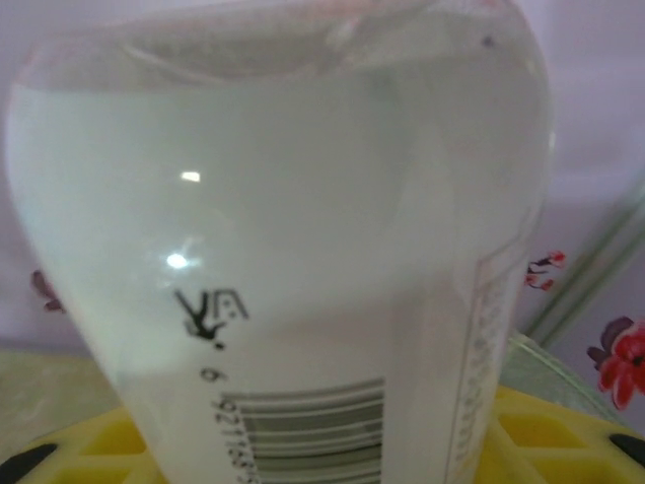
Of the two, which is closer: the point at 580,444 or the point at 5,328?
the point at 580,444

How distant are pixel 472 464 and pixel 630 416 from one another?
1.590 ft

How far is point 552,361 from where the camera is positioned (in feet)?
0.968

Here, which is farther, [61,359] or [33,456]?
[61,359]

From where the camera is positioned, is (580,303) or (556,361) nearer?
(556,361)

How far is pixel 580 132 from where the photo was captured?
0.363 meters

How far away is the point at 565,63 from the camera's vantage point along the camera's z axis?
324mm

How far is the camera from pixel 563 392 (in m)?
0.287

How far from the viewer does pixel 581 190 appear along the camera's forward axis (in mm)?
402

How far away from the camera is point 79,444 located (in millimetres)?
64

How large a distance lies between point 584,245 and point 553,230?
0.049m

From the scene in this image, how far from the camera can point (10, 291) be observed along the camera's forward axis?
1.572 feet

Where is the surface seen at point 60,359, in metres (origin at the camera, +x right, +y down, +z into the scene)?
(-0.348, 0.156, 0.520)

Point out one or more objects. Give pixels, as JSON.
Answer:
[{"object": "milky white bottle", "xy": [301, 252]}]

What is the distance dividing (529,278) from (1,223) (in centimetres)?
60.4

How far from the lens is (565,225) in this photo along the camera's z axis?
0.432 meters

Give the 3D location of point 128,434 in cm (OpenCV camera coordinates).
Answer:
(-3.3, 3.3, 6.7)
